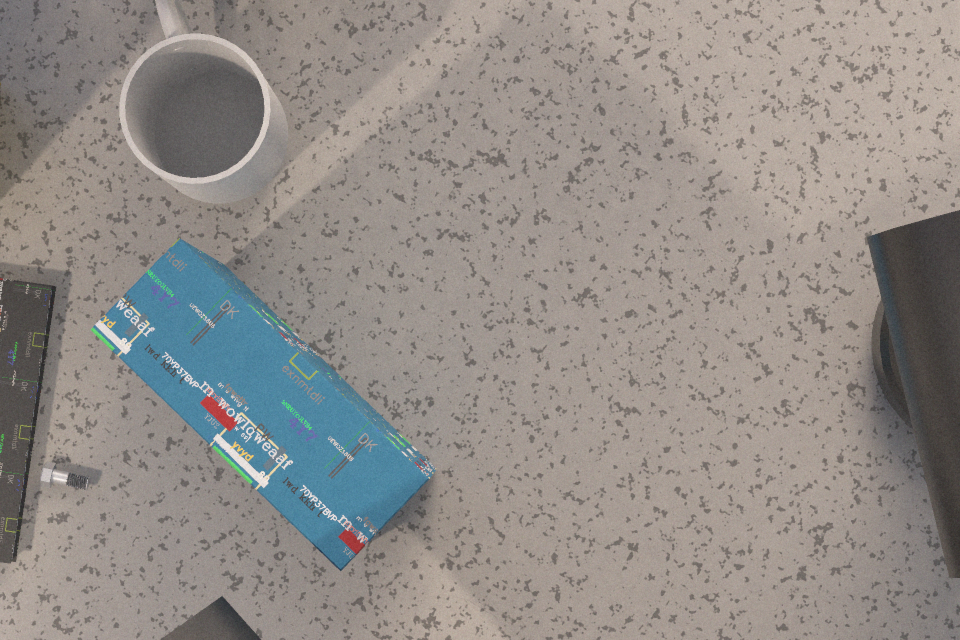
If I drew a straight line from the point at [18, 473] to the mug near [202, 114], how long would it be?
~0.22 m.
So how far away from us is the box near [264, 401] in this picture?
~1.09 m.
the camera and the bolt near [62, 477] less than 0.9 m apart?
No.
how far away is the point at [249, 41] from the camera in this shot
~1.29 m.
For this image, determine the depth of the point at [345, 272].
~1.29 m.
